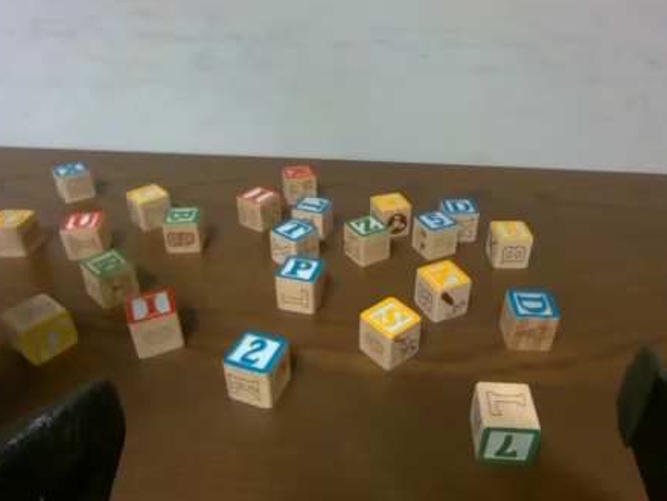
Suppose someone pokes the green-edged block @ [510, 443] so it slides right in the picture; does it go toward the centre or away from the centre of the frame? away from the centre
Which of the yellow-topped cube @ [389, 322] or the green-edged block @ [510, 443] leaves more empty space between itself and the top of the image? the green-edged block
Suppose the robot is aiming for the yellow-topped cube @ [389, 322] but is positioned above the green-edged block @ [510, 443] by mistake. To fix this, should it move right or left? left
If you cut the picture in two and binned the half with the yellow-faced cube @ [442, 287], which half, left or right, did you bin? right
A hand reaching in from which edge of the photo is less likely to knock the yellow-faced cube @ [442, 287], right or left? left
